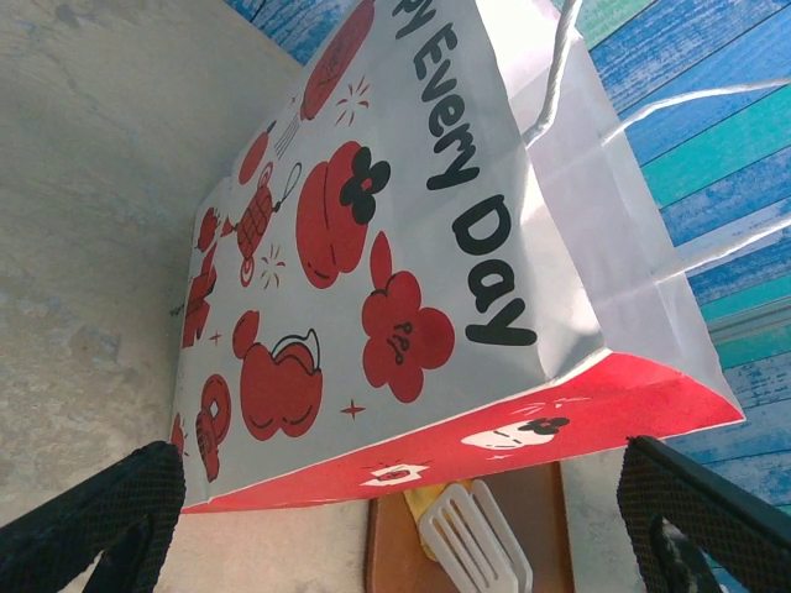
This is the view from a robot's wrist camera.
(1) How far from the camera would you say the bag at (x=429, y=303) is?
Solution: Seen from the camera, the bag at (x=429, y=303) lies at a depth of 5.7 in.
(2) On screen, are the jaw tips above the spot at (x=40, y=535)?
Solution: Yes.
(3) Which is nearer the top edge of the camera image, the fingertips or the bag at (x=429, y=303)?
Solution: The bag at (x=429, y=303) is nearer the top of the camera image than the fingertips.
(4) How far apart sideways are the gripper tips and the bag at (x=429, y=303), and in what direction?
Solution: The left/right gap between the gripper fingers and the bag at (x=429, y=303) measures 0.3 in right.
